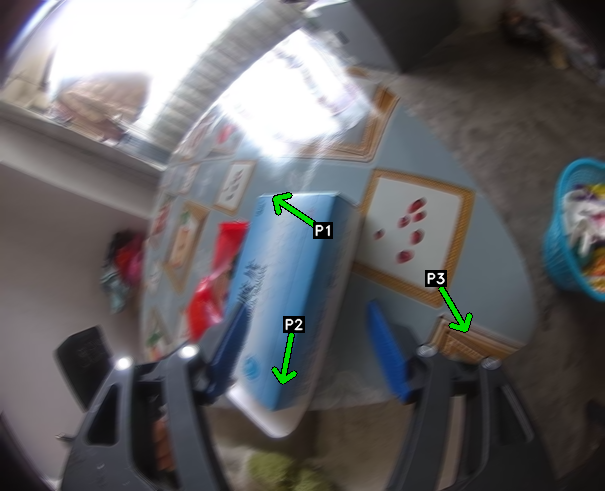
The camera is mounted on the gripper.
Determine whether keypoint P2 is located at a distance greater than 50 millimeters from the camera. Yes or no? Yes.
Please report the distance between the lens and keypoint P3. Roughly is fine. Around 86 millimeters.
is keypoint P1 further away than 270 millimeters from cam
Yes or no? No.
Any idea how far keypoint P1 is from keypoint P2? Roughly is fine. Around 109 millimeters.
